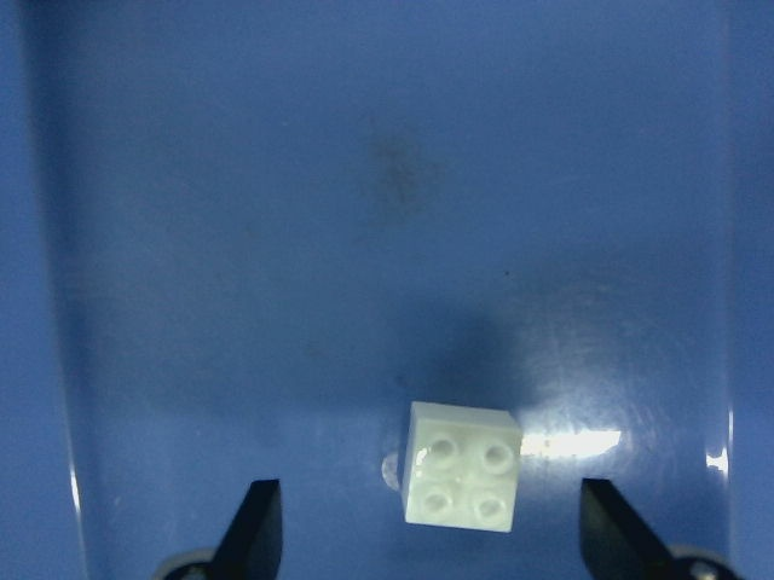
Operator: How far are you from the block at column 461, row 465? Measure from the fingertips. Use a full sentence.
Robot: The gap between the jaw tips and the block at column 461, row 465 is about 12 millimetres.
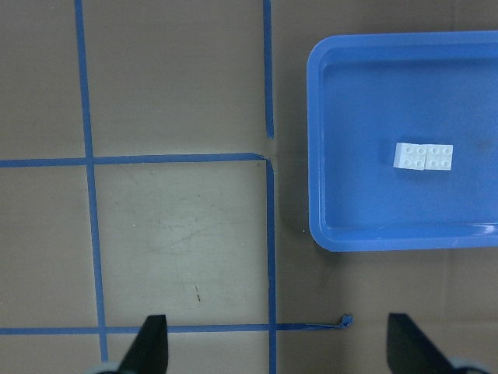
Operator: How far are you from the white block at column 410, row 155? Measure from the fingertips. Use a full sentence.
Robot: The gap between the jaw tips and the white block at column 410, row 155 is about 368 millimetres.
